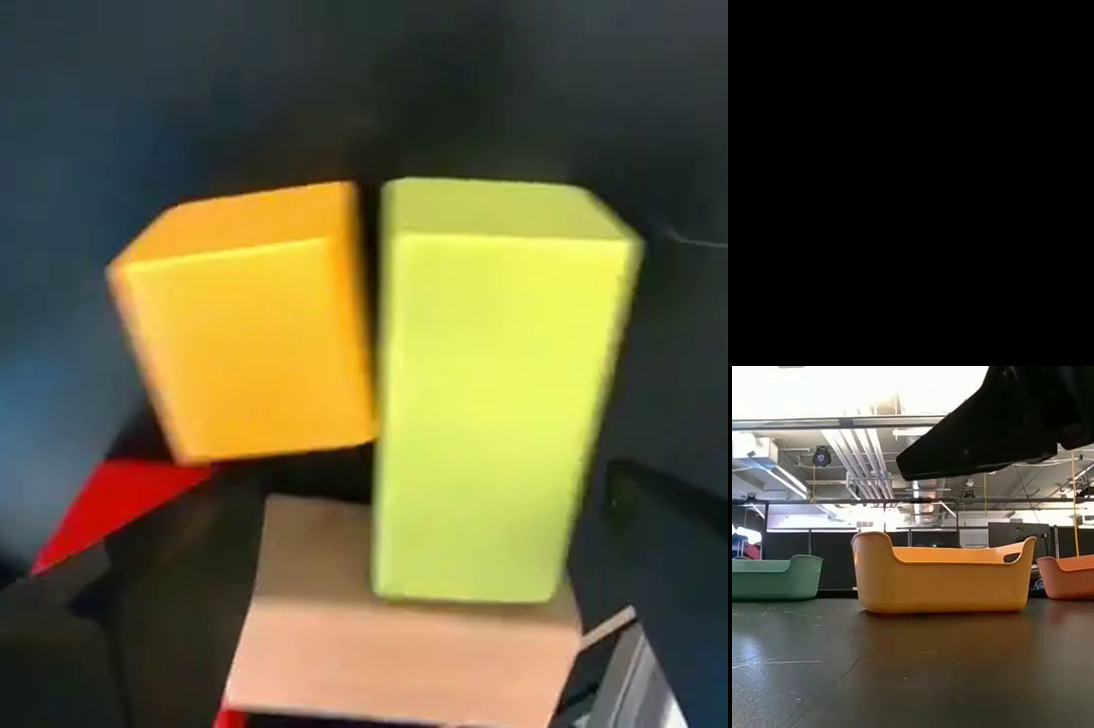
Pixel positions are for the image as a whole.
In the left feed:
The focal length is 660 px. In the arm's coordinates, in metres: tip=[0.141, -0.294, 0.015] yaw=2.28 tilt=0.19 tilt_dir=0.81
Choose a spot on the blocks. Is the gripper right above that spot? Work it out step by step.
Blocks: at (494, 385)
Spot straight below the gripper: (438, 485)
Gap right in the image ≈ 0.003 m
Gap up in the image ≈ 0.030 m
Image right, in the arm's axes = (cos(yaw), sin(yaw)) = (cos(2.28), sin(2.28)) = (-0.651, 0.759)
Image up, in the arm's axes = (-sin(yaw), cos(yaw)) = (-0.759, -0.651)
Move = gap right * image right + gap up * image up = 0.003 * (-0.651, 0.759) + 0.030 * (-0.759, -0.651) = (-0.025, -0.017) m
Goal = tip + move = (0.141, -0.294) + (-0.025, -0.017) = (0.116, -0.311) m
Distance to move = sqrt((-0.025)^2 + (-0.017)^2) = 0.030 m
Lined up (within 0.02 m)? 0.030 >= 0.02, so no
